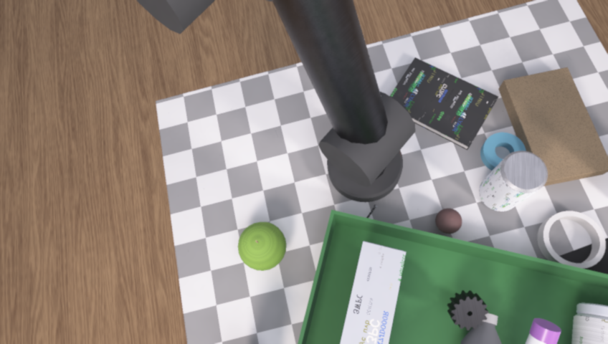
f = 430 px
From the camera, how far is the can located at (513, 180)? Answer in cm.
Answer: 62.4 centimetres
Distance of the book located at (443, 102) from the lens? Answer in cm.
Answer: 79.3 centimetres
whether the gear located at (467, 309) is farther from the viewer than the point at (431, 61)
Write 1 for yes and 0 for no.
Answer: 0
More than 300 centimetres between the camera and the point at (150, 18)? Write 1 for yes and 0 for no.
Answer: 0
